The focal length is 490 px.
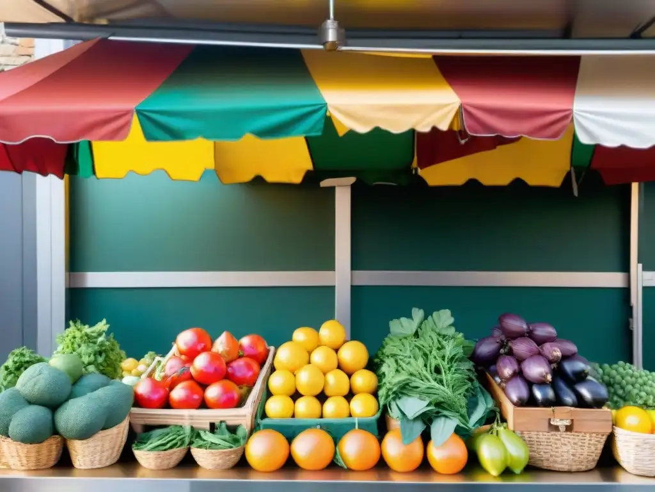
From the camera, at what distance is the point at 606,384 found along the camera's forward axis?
2.83 m

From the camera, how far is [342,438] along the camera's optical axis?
2451 mm

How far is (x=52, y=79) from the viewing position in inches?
103

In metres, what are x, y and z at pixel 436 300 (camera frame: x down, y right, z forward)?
(0.57, 1.14, 5.17)

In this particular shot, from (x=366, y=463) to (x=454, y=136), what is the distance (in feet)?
7.45

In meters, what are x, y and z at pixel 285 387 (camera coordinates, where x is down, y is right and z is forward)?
(0.77, -0.23, 2.68)

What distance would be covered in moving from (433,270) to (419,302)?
0.36 meters

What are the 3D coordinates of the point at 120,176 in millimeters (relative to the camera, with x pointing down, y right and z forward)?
(-548, -1634, 3896)

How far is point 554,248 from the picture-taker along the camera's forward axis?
16.9ft

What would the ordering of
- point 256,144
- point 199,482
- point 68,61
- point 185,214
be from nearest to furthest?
point 199,482
point 68,61
point 256,144
point 185,214

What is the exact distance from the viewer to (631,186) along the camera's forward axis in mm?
5055

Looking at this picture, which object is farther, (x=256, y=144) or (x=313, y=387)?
(x=256, y=144)

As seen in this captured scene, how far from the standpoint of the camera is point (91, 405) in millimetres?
2242

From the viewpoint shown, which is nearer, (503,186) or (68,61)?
(68,61)

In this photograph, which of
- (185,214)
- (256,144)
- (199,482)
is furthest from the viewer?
(185,214)

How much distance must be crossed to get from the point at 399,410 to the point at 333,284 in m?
2.69

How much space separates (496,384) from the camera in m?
2.68

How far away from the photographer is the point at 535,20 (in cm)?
313

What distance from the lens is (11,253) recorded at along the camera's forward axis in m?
4.92

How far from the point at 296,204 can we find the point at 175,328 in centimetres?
180

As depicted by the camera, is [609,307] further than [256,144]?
Yes

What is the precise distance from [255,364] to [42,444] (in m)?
1.11

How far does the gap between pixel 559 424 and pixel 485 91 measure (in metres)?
1.66
